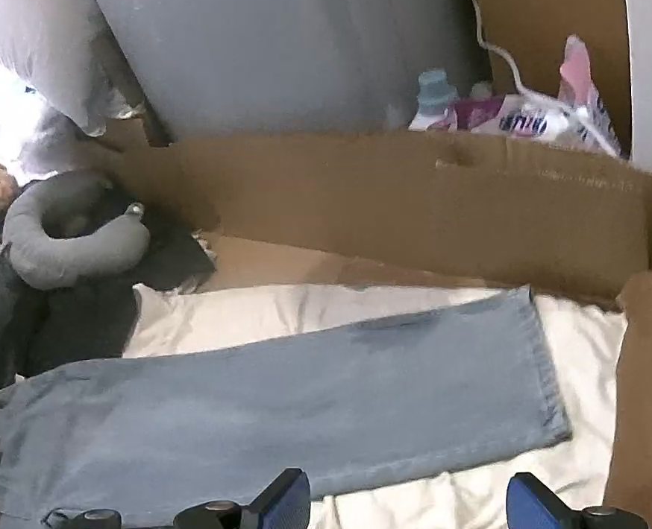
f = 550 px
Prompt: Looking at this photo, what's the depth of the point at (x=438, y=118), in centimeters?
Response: 69.2 cm.

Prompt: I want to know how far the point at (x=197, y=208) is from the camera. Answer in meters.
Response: 1.020 m.

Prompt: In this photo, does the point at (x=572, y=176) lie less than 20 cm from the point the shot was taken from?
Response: No.

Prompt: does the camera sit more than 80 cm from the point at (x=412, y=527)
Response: No.

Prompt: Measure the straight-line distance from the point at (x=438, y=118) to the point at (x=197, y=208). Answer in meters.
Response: 0.512 m.

